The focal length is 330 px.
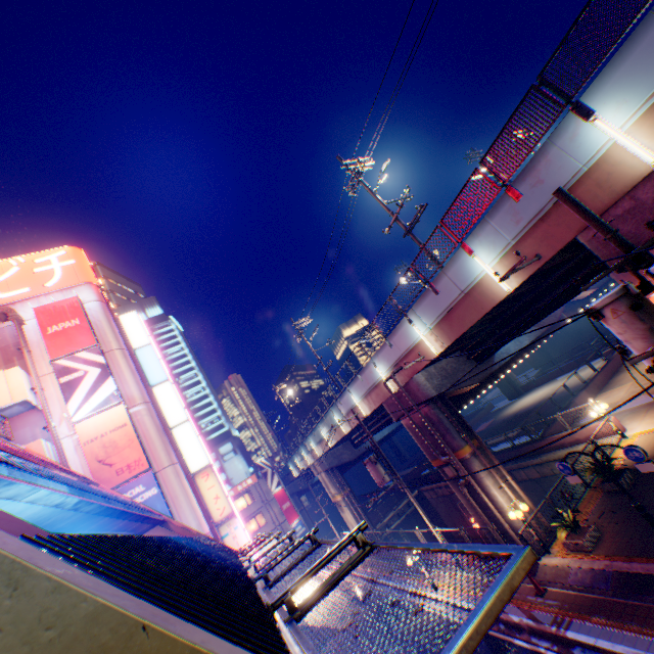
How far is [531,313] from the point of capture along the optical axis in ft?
48.4

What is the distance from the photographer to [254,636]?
191cm

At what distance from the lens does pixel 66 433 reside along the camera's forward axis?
63.8 ft

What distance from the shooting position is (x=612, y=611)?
990 centimetres

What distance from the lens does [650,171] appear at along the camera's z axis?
738 centimetres

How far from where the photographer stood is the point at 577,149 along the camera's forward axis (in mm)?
8859

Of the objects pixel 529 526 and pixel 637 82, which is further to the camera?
pixel 529 526

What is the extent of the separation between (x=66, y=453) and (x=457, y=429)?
71.8 ft

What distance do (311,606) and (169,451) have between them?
20.4 meters

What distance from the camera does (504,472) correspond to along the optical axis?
52.0ft

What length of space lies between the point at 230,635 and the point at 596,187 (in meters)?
11.9

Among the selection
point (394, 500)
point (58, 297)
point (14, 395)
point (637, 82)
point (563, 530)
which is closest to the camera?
point (637, 82)

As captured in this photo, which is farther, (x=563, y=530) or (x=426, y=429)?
(x=426, y=429)

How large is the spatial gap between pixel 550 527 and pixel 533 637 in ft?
16.9

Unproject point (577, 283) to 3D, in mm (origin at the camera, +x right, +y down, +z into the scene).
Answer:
(5526, -957, 7203)

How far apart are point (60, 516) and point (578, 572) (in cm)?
1618

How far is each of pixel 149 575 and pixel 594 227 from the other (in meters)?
8.82

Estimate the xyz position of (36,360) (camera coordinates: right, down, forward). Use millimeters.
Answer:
(-18768, 2144, 21109)

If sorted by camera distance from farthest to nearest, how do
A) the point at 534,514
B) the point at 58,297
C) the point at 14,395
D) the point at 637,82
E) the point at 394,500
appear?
the point at 394,500 > the point at 58,297 > the point at 14,395 > the point at 534,514 > the point at 637,82

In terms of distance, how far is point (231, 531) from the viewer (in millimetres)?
20344

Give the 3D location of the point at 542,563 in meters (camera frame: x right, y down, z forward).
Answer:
(8.78, 9.66, 13.35)

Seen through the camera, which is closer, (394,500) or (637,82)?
(637,82)

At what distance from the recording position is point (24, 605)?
1076 millimetres
